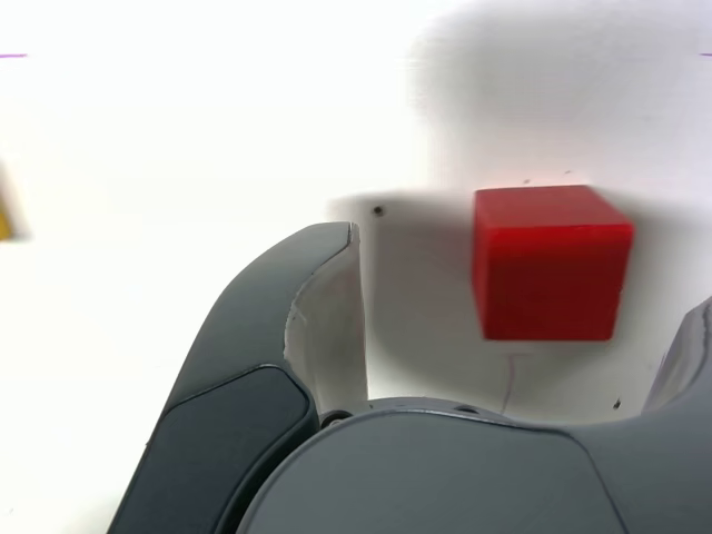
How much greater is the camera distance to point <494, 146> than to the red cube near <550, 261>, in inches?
1.0
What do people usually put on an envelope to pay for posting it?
A postage stamp
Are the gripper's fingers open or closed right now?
The gripper's fingers are open.
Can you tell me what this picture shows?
A dark grey gripper is positioned over a white surface with a red cube between its fingers and a bit of something yellow at the left edge.
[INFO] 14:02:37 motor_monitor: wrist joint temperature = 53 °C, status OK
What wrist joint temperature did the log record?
The log recorded a wrist joint temperature of 53 °C.
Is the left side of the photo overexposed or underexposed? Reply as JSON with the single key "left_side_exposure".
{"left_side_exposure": "overexposed"}
